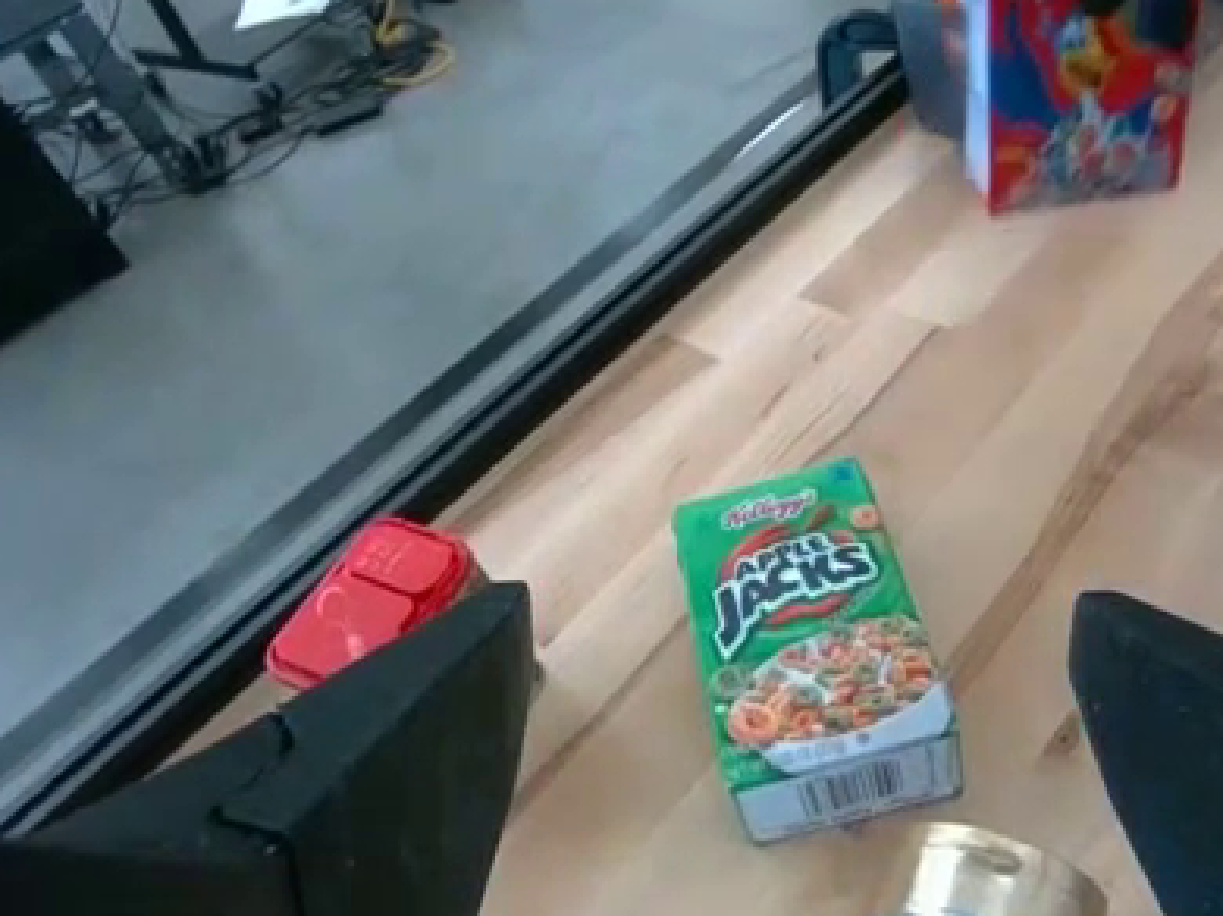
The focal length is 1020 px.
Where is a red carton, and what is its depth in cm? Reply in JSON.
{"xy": [1074, 76], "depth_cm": 34.8}
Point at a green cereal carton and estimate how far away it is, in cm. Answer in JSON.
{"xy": [832, 707], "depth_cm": 32.1}
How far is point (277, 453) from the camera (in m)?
2.08
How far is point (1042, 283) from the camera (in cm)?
49.2
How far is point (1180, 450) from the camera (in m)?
0.41
